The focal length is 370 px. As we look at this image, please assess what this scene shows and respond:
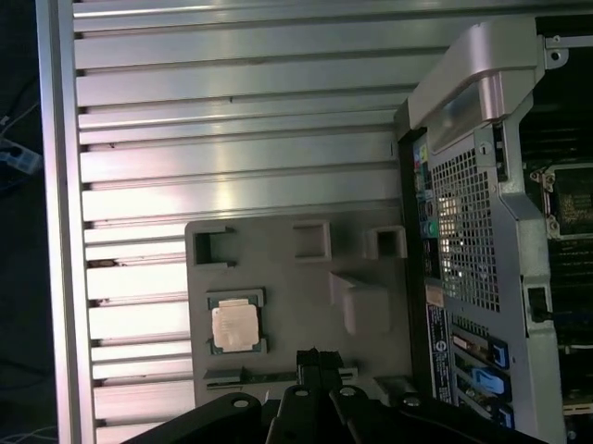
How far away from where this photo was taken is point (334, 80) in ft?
1.251

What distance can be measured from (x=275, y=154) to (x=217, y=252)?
117 mm

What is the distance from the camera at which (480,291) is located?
0.254 m

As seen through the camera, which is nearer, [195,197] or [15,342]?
[195,197]

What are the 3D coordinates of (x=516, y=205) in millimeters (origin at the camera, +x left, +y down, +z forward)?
(-131, -12, 217)

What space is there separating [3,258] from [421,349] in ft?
4.396

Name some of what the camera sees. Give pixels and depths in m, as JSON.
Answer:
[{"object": "holder", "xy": [296, 278], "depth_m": 0.366}, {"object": "cpu", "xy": [233, 327], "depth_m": 0.348}]

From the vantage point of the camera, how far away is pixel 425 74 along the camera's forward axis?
0.383m

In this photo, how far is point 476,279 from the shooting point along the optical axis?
0.849 feet

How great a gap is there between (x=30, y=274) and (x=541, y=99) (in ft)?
4.576

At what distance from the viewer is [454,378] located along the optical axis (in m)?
0.348

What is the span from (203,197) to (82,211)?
0.126 m

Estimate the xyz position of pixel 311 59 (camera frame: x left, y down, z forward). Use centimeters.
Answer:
(-1.6, -17.5, 38.2)

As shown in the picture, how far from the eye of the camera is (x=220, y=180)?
1.230ft

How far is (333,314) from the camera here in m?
0.366

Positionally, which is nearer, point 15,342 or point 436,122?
point 436,122

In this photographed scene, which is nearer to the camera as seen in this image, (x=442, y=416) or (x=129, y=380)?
(x=442, y=416)

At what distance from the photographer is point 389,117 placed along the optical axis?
381 mm
